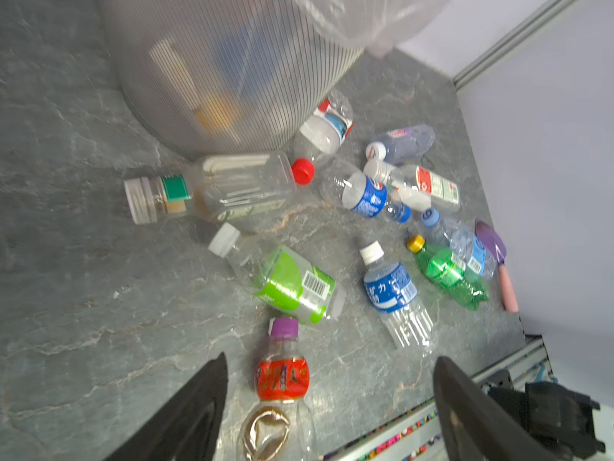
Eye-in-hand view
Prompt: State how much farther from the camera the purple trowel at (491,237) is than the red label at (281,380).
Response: 13.2 inches

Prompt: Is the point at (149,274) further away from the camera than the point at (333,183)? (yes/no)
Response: no

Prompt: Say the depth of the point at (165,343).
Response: 10.3 inches

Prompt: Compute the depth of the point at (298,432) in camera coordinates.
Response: 11.8 inches

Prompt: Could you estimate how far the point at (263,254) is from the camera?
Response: 10.9 inches

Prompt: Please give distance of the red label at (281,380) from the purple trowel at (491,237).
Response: 22.9 inches

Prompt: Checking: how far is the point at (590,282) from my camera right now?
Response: 21.7 inches

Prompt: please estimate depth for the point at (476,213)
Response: 24.7 inches

